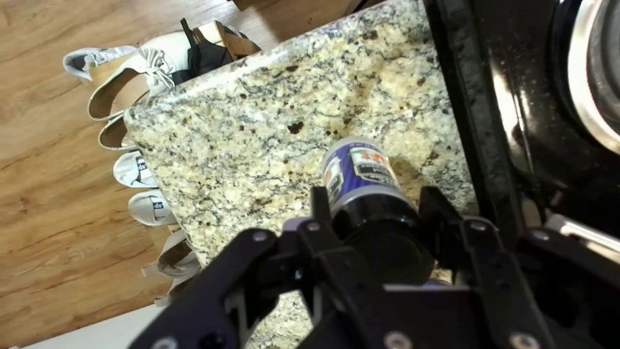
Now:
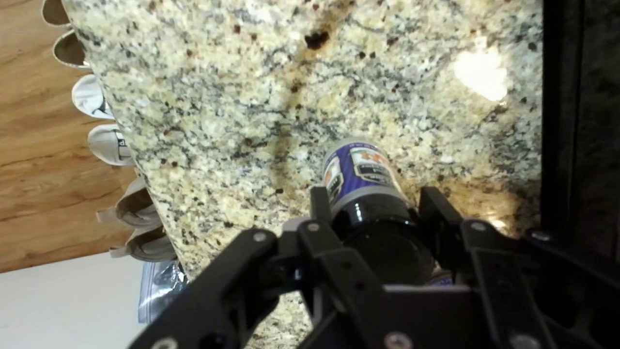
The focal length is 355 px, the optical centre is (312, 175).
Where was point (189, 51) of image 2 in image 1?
[211, 146]
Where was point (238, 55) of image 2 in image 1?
[244, 144]
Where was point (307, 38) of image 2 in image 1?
[289, 127]
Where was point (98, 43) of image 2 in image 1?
[151, 149]
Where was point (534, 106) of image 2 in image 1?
[457, 151]
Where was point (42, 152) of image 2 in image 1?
[83, 221]
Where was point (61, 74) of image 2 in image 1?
[96, 150]
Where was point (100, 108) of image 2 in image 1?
[137, 179]
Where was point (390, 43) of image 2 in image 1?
[346, 123]
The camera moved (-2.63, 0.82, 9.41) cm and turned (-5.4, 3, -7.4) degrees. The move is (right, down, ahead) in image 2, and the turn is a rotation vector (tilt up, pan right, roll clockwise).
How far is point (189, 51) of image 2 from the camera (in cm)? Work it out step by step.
Match in image 1: (211, 146)
Lens distortion: small
Without the rotation = (211, 146) rotated by (5.4, -3, 7.4) degrees = (196, 97)
Shift in y = 97 - 51 = 46 px
Pixels from centre = 97 - 175 = -78 px
Depth = (focal length * move down - pixels from centre * move ahead) / shift = (355 * 0.82 - (-78) * 9.41) / 46 = (291.1 - (-733.98)) / 46 = 1025.08 / 46 = 22.3 cm
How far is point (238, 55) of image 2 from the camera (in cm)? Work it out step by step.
Match in image 1: (244, 144)
Lens distortion: small
Without the rotation = (244, 144) rotated by (5.4, -3, 7.4) degrees = (230, 99)
Shift in y = 99 - 55 = 44 px
Pixels from centre = 99 - 175 = -76 px
Depth = (focal length * move down - pixels from centre * move ahead) / shift = (355 * 0.82 - (-76) * 9.41) / 44 = (291.1 - (-715.16)) / 44 = 1006.26 / 44 = 22.9 cm
